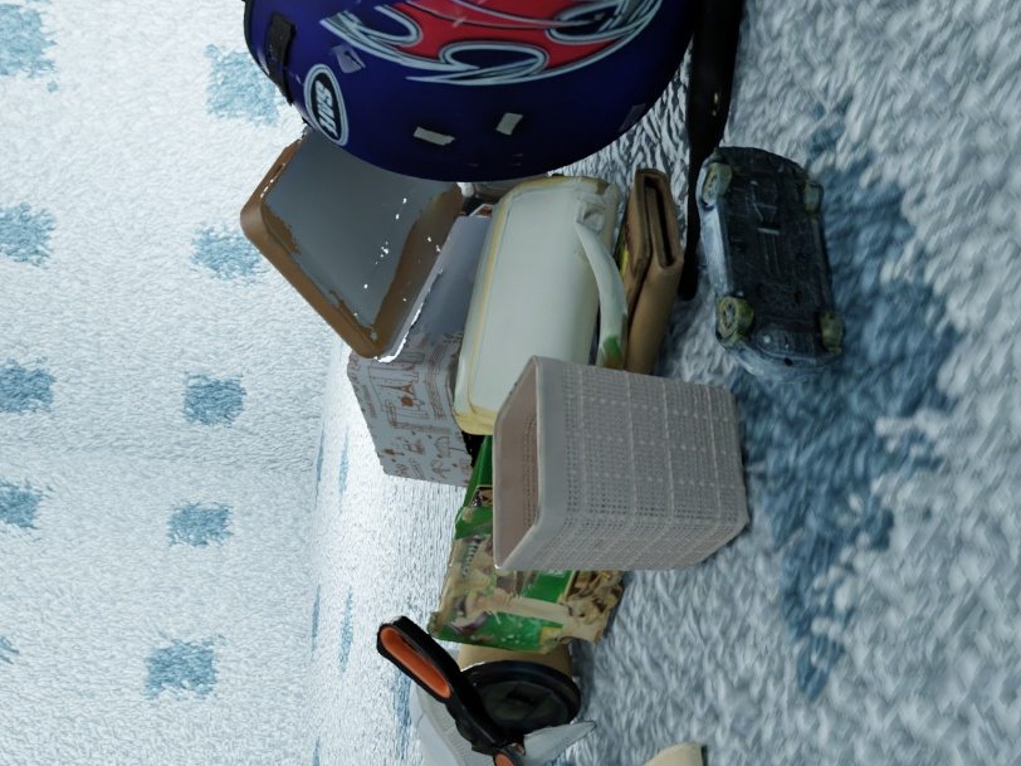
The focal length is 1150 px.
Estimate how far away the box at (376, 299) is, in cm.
80.8
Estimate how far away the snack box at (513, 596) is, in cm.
75.7
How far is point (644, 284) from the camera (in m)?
0.671
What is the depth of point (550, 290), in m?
0.656
